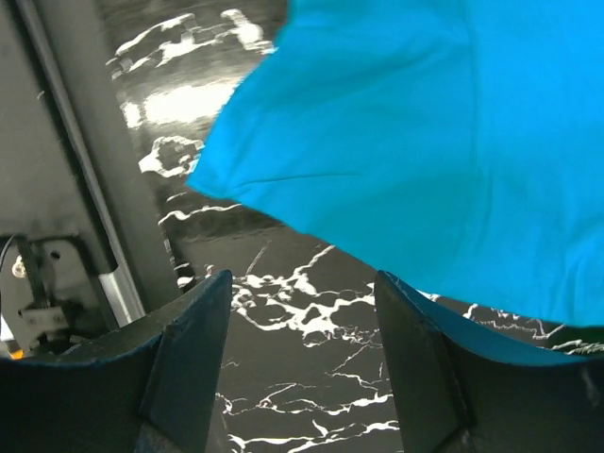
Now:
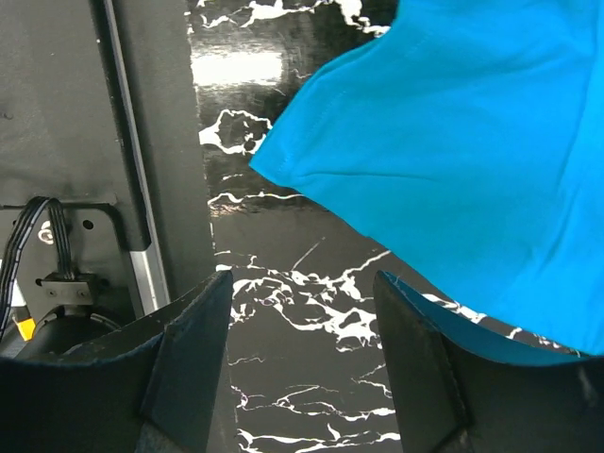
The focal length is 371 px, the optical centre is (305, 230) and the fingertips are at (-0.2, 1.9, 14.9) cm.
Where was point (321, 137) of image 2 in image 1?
[246, 150]
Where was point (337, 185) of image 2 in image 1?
[270, 191]
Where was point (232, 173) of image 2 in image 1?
[175, 193]
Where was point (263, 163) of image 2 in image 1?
[199, 180]
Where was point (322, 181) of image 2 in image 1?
[256, 189]
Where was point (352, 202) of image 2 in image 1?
[287, 204]
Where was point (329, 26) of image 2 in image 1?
[233, 54]
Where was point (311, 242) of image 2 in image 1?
[259, 246]
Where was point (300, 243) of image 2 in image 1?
[249, 249]
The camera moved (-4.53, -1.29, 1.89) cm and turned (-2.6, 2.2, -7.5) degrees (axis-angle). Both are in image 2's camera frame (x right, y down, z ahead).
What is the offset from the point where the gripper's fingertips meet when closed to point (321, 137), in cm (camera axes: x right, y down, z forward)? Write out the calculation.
Match in image 1: (246, 150)
Lens distortion: small
With the camera's turn undone = (246, 150) rotated by (2.6, -2.2, 7.5) degrees = (243, 124)
Shift in x = 243 - 321 = -78 px
Pixels from centre = 243 - 305 = -62 px
Depth = (focal length * move right - pixels from centre * move ahead) / shift = (371 * (-4.53) - (-62) * 1.89) / (-78) = (-1680.63 - (-117.18)) / (-78) = -1563.45 / (-78) = 20.0 cm
Right of the camera = (x - centre x) * depth / focal length = (321 - 305) * 20.0 / 371 = 0.9 cm
Down from the camera = (y - centre y) * depth / focal length = (137 - 230) * 20.0 / 371 = -5.0 cm
From the fingertips = (right, down, depth) - fingertips = (0.9, -5.0, 20.0) - (-0.2, 1.9, 14.9) = (1.1, -6.9, 5.1) cm
Between the fingers? no
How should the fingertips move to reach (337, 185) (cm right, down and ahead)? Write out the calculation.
Match in image 1: (270, 191)
Lens distortion: small
With the camera's turn undone = (270, 191) rotated by (2.6, -2.2, 7.5) degrees = (262, 169)
Shift in x = 262 - 337 = -75 px
Pixels from centre = 262 - 305 = -43 px
Depth = (focal length * move right - pixels from centre * move ahead) / shift = (371 * (-4.53) - (-43) * 1.89) / (-75) = (-1680.63 - (-81.27)) / (-75) = -1599.36 / (-75) = 21.3 cm
Right of the camera = (x - centre x) * depth / focal length = (337 - 305) * 21.3 / 371 = 1.8 cm
Down from the camera = (y - centre y) * depth / focal length = (185 - 230) * 21.3 / 371 = -2.6 cm
From the fingertips = (right, down, depth) - fingertips = (1.8, -2.6, 21.3) - (-0.2, 1.9, 14.9) = (2.0, -4.5, 6.4) cm
Between the fingers? no
